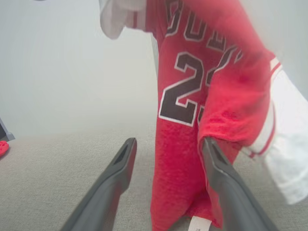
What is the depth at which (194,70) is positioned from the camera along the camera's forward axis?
173 millimetres

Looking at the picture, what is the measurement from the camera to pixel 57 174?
1.068 feet

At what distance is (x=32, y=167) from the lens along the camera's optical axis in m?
0.366

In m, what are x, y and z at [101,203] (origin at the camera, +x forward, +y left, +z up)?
(0.062, 0.020, -0.034)

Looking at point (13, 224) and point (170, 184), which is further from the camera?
point (13, 224)

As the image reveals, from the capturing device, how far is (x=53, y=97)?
867 millimetres

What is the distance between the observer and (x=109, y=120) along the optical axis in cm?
86.4

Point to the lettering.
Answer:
(189, 26)

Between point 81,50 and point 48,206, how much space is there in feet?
2.197

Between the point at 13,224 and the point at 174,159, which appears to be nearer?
the point at 174,159

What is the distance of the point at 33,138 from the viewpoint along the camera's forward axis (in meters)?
0.544

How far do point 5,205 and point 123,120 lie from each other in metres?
0.596

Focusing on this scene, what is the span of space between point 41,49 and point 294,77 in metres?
1.093

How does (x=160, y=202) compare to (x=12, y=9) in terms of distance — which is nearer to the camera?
(x=160, y=202)

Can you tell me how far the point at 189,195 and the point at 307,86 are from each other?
77.6 cm

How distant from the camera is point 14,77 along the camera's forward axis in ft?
2.824

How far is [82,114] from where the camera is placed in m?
0.875

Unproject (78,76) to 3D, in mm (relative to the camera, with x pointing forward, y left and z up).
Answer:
(802, 347, 178)
